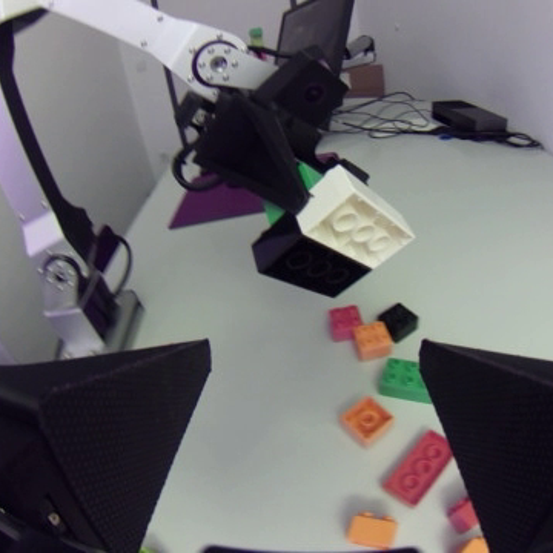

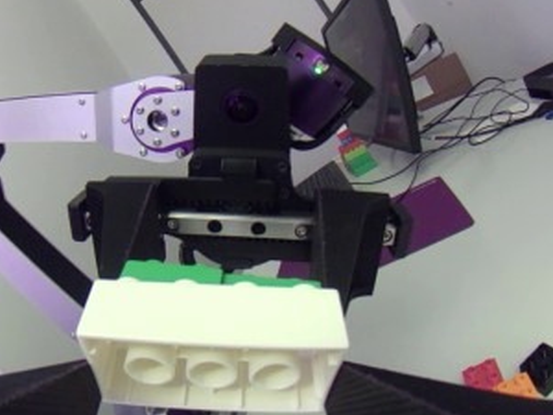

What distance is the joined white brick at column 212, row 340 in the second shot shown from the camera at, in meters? 0.094 m.
